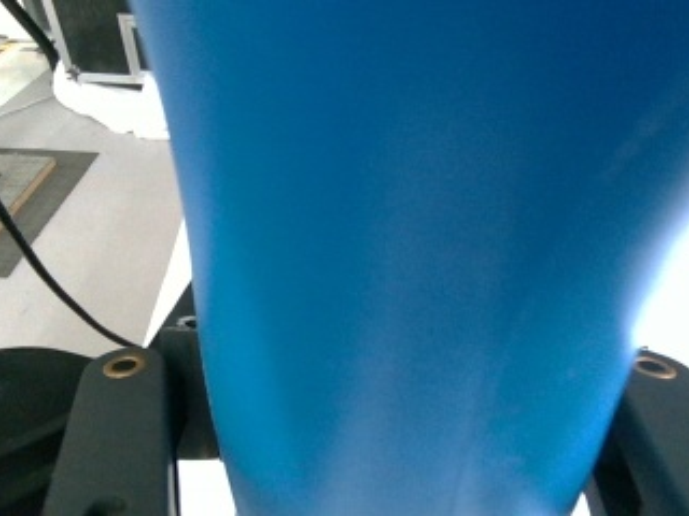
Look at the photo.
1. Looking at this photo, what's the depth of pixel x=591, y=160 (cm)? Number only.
4.0
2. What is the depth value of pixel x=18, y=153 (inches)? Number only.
60.1
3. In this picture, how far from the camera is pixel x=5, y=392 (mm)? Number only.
304
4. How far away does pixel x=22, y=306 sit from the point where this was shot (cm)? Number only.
106.1
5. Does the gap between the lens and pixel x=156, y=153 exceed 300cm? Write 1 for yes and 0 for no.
0
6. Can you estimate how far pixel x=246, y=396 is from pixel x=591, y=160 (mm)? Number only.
47
